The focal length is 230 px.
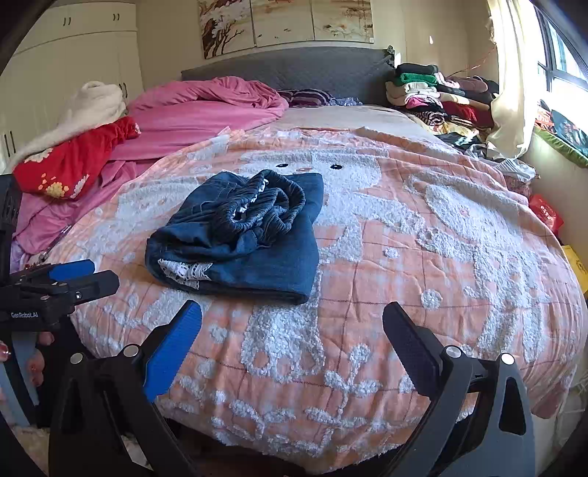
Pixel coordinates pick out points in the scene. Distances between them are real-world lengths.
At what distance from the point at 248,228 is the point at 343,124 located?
86.2 cm

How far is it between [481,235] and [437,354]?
0.288 meters

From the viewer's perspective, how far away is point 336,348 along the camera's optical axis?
0.171 metres

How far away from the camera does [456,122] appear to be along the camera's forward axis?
47.07 inches

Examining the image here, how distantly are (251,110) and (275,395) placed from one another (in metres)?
1.086

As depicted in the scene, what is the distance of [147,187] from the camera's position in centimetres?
43.4

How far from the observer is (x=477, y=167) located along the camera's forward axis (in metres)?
0.405

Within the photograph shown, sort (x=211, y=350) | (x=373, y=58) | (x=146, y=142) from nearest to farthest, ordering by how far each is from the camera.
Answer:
(x=211, y=350), (x=146, y=142), (x=373, y=58)

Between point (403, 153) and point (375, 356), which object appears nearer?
point (375, 356)

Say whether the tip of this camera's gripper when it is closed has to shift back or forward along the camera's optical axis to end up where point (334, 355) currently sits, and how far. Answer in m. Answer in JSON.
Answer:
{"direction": "forward", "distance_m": 0.038}

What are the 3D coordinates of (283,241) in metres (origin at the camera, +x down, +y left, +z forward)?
(0.000, 0.009, 0.228)

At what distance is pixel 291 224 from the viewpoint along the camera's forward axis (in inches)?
9.25

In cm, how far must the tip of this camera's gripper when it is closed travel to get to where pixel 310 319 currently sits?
7.6

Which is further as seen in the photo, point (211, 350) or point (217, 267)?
point (217, 267)

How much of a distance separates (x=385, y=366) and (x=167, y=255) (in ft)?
0.768

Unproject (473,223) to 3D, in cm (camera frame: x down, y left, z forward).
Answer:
(-2.6, -27.2, 25.7)

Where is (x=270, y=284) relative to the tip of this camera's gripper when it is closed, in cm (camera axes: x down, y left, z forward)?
(0.1, 2.0, 6.4)

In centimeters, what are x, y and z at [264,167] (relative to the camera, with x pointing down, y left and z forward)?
(-15.1, 5.7, 44.8)

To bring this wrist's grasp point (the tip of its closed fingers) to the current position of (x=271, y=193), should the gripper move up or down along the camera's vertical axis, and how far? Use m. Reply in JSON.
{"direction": "up", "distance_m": 0.090}

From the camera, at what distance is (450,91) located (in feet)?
3.773

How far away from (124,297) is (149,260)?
79 mm

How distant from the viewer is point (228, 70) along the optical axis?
176.1 cm

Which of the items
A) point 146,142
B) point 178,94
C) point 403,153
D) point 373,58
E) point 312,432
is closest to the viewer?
point 312,432

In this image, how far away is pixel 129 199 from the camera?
1.403ft

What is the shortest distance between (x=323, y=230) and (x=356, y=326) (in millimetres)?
129

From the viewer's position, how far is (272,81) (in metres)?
1.757

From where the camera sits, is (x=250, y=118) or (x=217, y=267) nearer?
(x=217, y=267)
